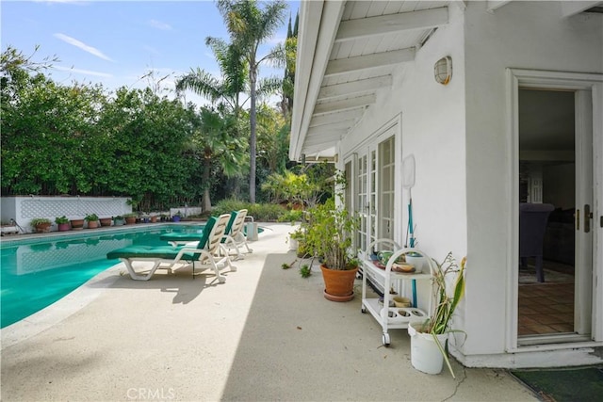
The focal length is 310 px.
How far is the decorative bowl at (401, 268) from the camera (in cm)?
281.7
